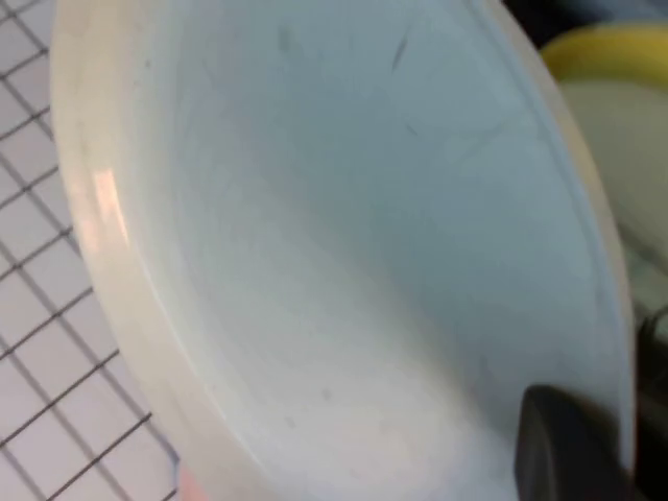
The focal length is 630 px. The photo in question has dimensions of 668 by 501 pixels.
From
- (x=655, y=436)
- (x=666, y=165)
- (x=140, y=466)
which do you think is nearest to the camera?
(x=655, y=436)

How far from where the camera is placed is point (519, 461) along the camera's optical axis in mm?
116

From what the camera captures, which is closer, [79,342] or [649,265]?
[649,265]

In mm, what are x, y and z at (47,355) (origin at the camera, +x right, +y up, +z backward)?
(-199, -70, -454)

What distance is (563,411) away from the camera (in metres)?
0.101

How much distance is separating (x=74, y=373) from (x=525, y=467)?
402mm

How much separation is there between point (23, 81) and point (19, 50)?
0.031m

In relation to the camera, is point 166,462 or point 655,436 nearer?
point 655,436

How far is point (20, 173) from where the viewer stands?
1.630 ft

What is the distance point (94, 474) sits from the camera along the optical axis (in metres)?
0.428

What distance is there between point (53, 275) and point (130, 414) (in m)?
0.122

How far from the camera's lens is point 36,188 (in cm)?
49.2

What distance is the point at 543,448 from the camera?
0.097 m

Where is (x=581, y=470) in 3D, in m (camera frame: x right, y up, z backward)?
(0.034, -0.028, -0.085)

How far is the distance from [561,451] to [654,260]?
0.310m

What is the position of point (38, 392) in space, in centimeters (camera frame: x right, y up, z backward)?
(-20.2, -9.5, -44.7)

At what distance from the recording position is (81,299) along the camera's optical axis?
1.529 ft

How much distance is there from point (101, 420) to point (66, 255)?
12.7 centimetres

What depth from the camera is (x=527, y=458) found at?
0.109m

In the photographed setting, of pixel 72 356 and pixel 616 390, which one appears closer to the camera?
pixel 616 390

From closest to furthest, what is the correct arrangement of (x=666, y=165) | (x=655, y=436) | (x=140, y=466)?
1. (x=655, y=436)
2. (x=666, y=165)
3. (x=140, y=466)

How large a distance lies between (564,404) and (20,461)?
1.404 feet

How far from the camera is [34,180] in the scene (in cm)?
49.5
